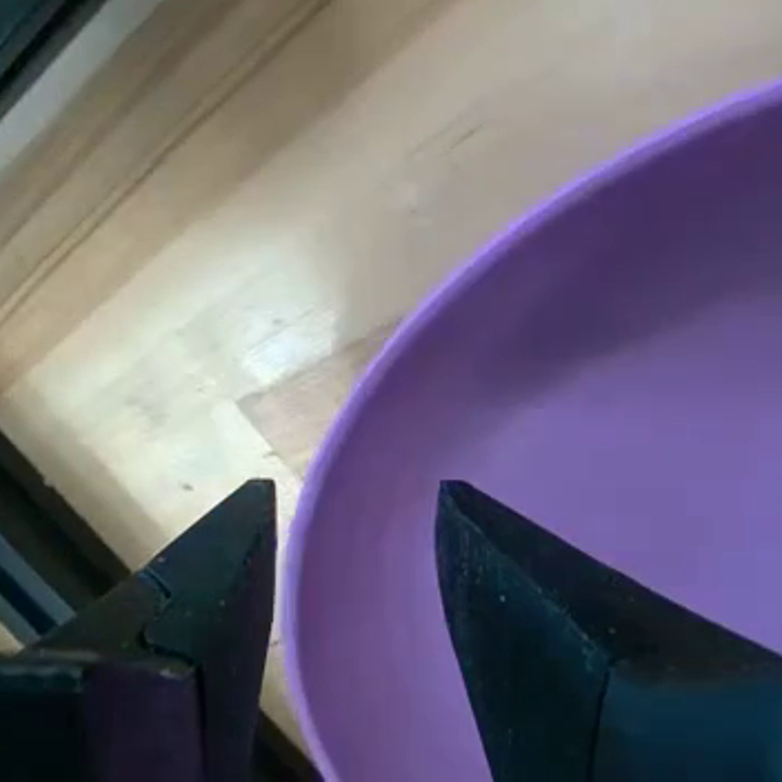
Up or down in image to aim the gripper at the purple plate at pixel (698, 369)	Up
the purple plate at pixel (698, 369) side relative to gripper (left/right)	Right
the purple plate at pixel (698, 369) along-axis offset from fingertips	15 millimetres
